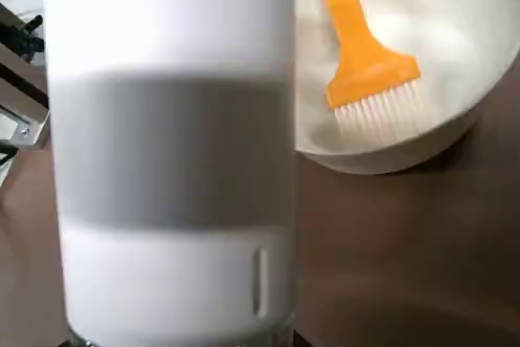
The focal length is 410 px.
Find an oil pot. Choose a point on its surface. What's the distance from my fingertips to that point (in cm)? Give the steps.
Where the fingertips would meet: pixel (198, 316), depth ≈ 15.6 cm
Oil pot: pixel (171, 178), depth ≈ 8.0 cm
Ahead = object depth − fingertip depth = 8.0 − 15.6 = -7.6 cm
Right of the fingertips ≈ -0.1 cm
Down from the fingertips ≈ -5.2 cm
Total distance = √(ahead² + right² + down²) = √((-7.6)² + (-0.1)² + (-5.2)²) = 9.2 cm
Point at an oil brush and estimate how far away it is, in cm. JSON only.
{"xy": [360, 33], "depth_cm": 19.1}
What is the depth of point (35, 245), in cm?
30.4
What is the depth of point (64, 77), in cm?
8.4
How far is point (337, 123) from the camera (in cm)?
20.5
